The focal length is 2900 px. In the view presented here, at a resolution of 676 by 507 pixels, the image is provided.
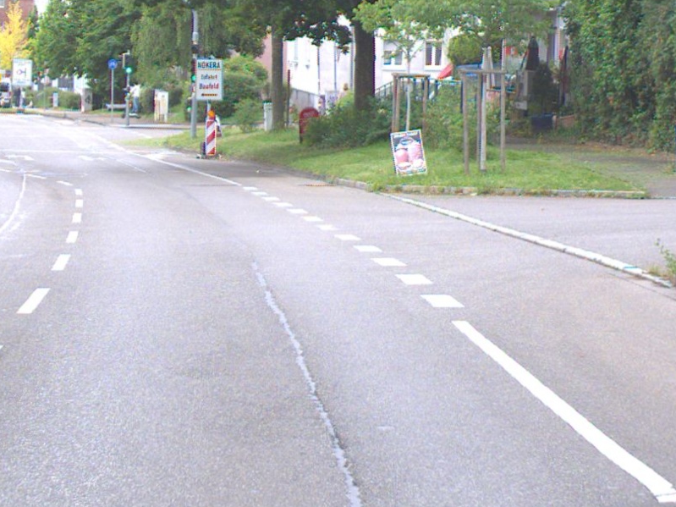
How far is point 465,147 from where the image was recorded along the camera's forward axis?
5868cm

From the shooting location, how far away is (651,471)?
41.4 ft

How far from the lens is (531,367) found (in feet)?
58.0

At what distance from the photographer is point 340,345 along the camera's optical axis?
1929 centimetres

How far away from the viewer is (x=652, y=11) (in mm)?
62666

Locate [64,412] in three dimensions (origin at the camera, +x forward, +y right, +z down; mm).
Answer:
(14888, -1402, 812)

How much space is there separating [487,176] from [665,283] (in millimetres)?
25421

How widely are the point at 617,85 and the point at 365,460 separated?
55.3 metres

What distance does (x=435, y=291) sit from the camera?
24.7 metres

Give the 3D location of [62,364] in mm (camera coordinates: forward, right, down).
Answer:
(17733, -1687, 671)

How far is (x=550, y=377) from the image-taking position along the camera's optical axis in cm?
1695

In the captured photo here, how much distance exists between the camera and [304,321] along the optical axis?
839 inches

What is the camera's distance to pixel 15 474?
40.5ft

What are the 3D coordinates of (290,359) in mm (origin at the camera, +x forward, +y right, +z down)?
(18045, -297, 654)
